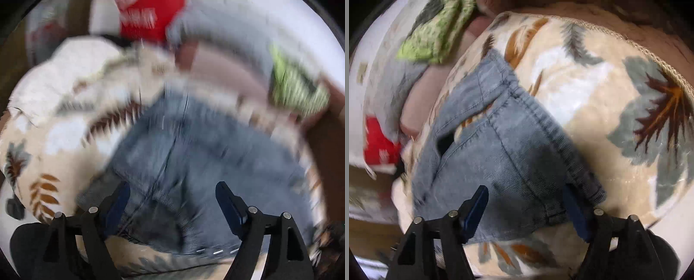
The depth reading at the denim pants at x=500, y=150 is 16.1 cm.
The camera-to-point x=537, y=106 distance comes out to 14.5 cm.
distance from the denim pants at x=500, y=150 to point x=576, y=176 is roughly 9.5 cm
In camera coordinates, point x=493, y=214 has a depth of 14.6 cm.
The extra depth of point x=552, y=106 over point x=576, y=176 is 2.6 cm.
